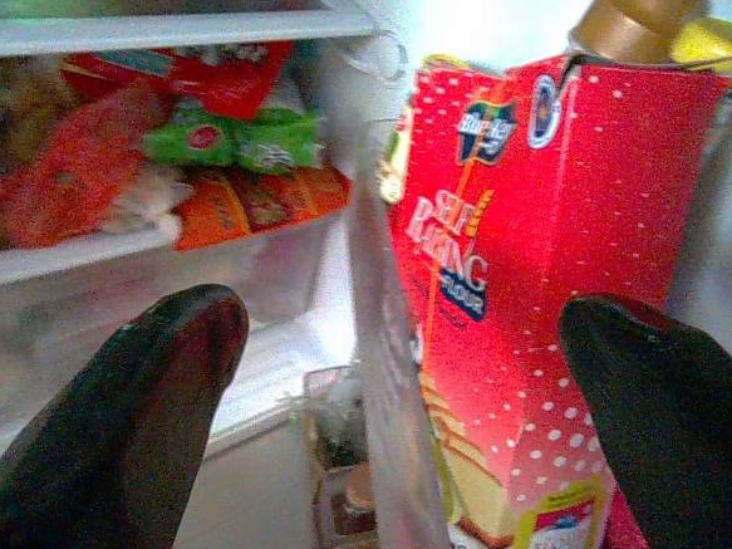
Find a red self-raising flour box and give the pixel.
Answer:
(520, 295)

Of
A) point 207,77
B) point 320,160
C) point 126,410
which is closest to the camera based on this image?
point 126,410

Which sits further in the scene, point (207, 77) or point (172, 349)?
point (207, 77)

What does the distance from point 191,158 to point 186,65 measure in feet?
0.263

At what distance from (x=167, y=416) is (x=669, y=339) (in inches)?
2.85

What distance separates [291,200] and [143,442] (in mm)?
467

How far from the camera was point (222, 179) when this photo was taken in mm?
496

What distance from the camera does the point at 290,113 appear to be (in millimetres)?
490

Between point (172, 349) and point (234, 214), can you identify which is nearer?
point (172, 349)

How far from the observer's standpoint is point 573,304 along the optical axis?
102 mm

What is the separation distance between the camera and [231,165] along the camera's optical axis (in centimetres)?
49.4

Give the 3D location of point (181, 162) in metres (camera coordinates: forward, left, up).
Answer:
(0.467, 0.170, 0.103)

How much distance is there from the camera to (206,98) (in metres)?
0.444

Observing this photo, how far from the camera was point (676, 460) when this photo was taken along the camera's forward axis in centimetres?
7.5

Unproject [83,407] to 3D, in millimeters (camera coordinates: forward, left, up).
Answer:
(63, 35, -16)

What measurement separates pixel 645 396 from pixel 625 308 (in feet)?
0.065

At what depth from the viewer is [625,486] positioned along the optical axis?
84mm

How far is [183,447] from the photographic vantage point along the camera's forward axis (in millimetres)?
76
